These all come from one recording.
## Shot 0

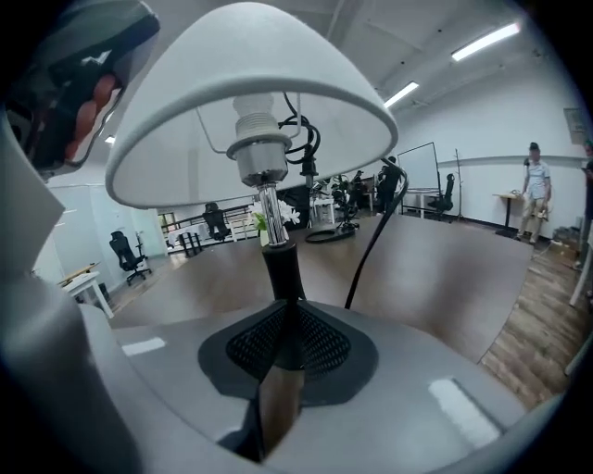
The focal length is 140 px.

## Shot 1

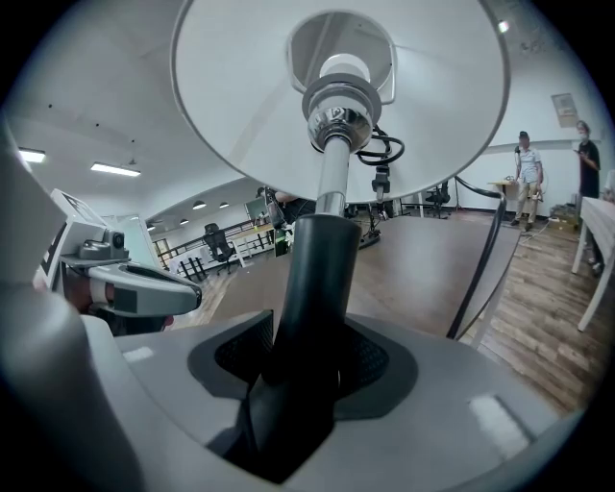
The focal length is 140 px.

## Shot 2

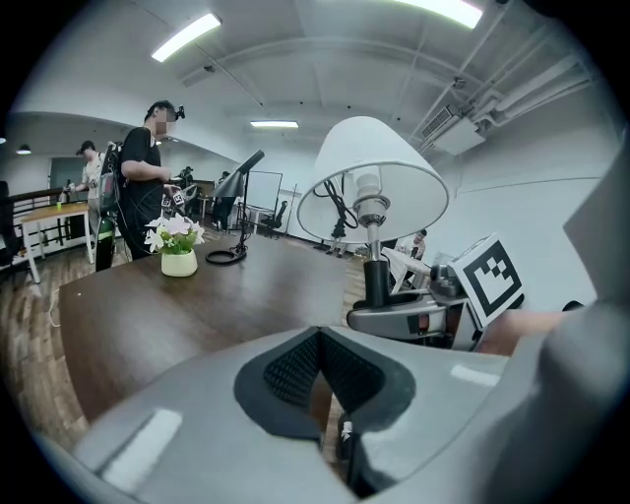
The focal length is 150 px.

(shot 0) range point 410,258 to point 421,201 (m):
3.57
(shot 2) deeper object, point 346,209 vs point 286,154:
point 286,154
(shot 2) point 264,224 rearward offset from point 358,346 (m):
3.80
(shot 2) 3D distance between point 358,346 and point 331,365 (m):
0.03
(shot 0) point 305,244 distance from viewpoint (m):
0.50
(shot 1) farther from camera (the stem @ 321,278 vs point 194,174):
point 194,174
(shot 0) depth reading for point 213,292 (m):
0.28
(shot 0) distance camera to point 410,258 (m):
0.26
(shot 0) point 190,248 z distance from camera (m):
3.30
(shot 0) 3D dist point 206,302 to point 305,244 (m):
0.36
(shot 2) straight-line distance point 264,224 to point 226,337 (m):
3.94
